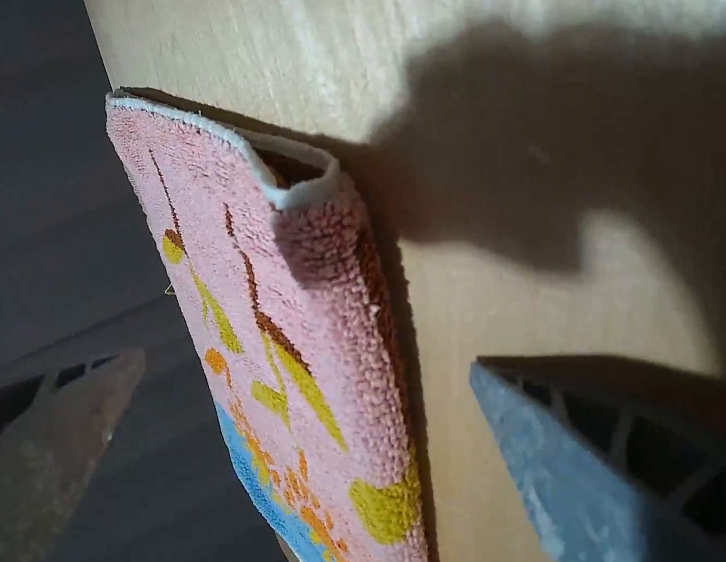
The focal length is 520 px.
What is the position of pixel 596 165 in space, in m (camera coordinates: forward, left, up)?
(0.076, -0.035, 0.017)

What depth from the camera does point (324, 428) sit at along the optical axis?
21.1 centimetres

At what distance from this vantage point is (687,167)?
0.066 m

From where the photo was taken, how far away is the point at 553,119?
0.078 meters

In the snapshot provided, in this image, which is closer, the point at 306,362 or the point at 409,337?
the point at 409,337

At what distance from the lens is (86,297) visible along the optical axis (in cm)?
89.4

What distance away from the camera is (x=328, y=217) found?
0.118 meters

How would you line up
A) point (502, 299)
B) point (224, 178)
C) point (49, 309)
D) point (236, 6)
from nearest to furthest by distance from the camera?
point (502, 299) < point (236, 6) < point (224, 178) < point (49, 309)

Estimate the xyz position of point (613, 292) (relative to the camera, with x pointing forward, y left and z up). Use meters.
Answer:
(0.085, -0.040, -0.002)

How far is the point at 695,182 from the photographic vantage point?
6.6 cm

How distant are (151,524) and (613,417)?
1.311m

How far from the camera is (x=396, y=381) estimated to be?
146mm

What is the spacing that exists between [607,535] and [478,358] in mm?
53

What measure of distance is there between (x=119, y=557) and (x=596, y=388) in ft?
4.443

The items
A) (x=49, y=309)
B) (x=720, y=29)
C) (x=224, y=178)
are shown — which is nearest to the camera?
(x=720, y=29)

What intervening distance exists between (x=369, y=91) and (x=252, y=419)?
0.879 ft

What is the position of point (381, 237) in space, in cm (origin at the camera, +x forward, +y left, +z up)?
(13.4, -0.5, 1.1)

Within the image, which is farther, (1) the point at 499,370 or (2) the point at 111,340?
(2) the point at 111,340

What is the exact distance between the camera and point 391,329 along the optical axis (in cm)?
14.1

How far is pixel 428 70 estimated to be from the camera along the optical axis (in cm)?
9.4

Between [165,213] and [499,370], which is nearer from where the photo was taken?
[499,370]

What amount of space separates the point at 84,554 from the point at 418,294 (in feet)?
4.236

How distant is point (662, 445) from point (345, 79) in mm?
93
